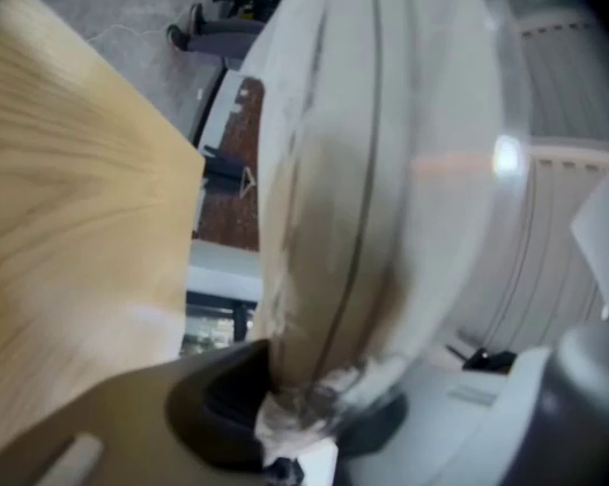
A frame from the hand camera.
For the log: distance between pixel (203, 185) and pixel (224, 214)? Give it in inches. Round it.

20 inches

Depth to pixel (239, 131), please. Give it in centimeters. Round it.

220 centimeters

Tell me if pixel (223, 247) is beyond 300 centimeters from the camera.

No

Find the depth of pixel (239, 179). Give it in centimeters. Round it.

211 centimeters

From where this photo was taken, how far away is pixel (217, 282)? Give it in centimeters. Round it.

141 centimeters

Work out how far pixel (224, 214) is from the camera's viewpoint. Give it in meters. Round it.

2.35 meters

